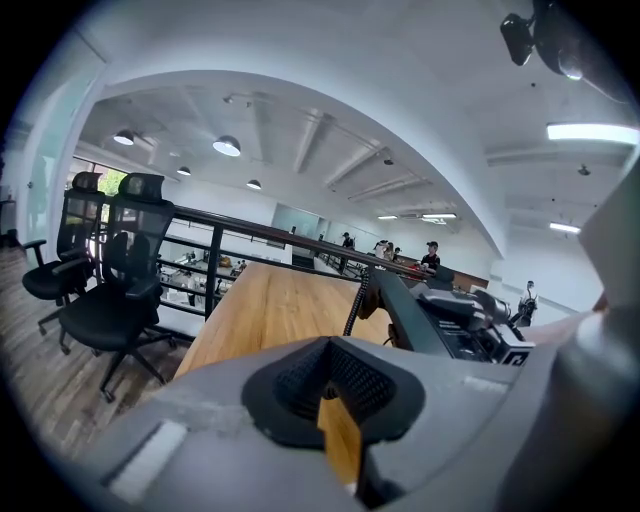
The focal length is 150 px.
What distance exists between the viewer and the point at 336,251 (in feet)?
3.80

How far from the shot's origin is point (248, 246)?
5.28 m

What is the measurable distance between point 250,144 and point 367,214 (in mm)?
4902

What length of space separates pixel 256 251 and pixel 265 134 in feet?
12.64

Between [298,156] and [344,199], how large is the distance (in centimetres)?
244.8

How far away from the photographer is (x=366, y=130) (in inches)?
45.01

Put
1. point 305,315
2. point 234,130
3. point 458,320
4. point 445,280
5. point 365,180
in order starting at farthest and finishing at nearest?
point 365,180
point 234,130
point 445,280
point 305,315
point 458,320

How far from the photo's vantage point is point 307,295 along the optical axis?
673mm

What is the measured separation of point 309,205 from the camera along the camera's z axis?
5.53 metres

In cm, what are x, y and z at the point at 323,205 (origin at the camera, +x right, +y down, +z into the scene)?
(3.3, -208.1, 565.8)

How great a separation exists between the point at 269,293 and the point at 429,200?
537.0 cm

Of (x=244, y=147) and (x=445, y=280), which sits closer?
(x=445, y=280)

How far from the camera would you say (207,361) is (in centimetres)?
20.9

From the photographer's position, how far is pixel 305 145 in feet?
11.61

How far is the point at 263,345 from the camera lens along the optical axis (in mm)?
307

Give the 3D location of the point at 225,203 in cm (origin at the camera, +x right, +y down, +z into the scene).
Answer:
(-359.8, -206.8, 486.5)

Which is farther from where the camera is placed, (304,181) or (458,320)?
(304,181)

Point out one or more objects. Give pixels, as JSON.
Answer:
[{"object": "telephone", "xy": [420, 320]}]
